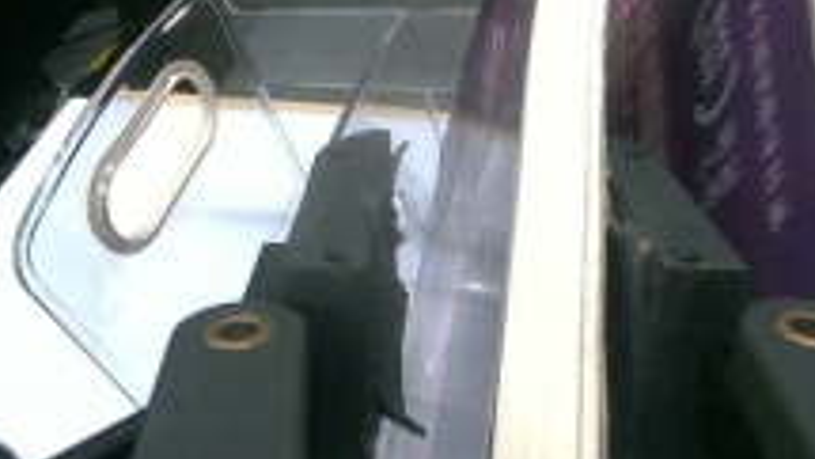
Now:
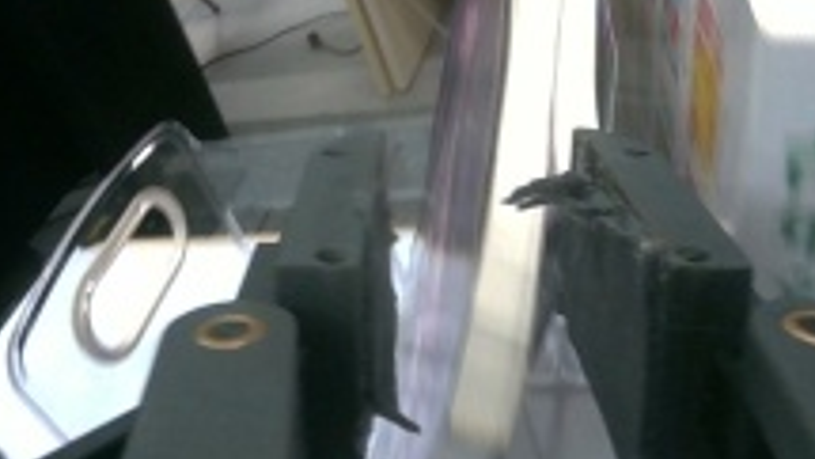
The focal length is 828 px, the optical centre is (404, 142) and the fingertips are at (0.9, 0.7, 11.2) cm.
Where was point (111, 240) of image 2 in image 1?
[134, 117]
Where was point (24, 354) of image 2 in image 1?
[33, 246]
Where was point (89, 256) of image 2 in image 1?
[109, 126]
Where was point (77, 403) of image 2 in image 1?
[89, 294]
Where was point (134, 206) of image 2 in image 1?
[162, 79]
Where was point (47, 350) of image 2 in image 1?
[58, 241]
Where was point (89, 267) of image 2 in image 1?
[108, 148]
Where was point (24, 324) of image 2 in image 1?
[36, 214]
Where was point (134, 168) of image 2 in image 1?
[164, 32]
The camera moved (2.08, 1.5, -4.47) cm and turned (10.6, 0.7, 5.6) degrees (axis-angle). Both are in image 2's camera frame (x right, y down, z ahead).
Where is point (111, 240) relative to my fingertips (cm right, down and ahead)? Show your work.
Match in image 1: (134, 117)
Lens distortion: small
With the camera's turn undone = (134, 117) rotated by (-10.6, -0.7, -5.6) degrees = (125, 299)
Disparity in y = 299 - 240 = 59 px
Pixels from centre = 299 - 142 = 157 px
Depth = (focal length · move down - pixels from centre · move ahead) / disparity = (828 · 1.5 - 157 · (-4.47)) / 59 = (1242 - (-701.79)) / 59 = 1943.79 / 59 = 32.9 cm
Right of the camera = (x - centre x) · depth / focal length = (111 - 404) · 32.9 / 828 = -11.6 cm
Down from the camera = (y - centre y) · depth / focal length = (240 - 142) · 32.9 / 828 = 3.9 cm
Offset = (right, down, depth) - fingertips = (-11.6, 3.9, 32.9) - (0.9, 0.7, 11.2) = (-12.5, 3.2, 21.7) cm
Between the fingers? no
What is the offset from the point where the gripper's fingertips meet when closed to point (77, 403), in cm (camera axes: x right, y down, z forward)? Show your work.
Match in image 1: (89, 294)
Lens distortion: small
With the camera's turn undone = (89, 294) rotated by (-10.6, -0.7, -5.6) degrees = (84, 494)
Disparity in y = 494 - 403 = 91 px
Pixels from centre = 494 - 142 = 352 px
Depth = (focal length · move down - pixels from centre · move ahead) / disparity = (828 · 1.5 - 352 · (-4.47)) / 91 = (1242 - (-1573.44)) / 91 = 2815.44 / 91 = 30.9 cm
Right of the camera = (x - centre x) · depth / focal length = (77 - 404) · 30.9 / 828 = -12.2 cm
Down from the camera = (y - centre y) · depth / focal length = (403 - 142) · 30.9 / 828 = 9.7 cm
Offset = (right, down, depth) - fingertips = (-12.2, 9.7, 30.9) - (0.9, 0.7, 11.2) = (-13.1, 9.0, 19.7) cm
Between the fingers? no
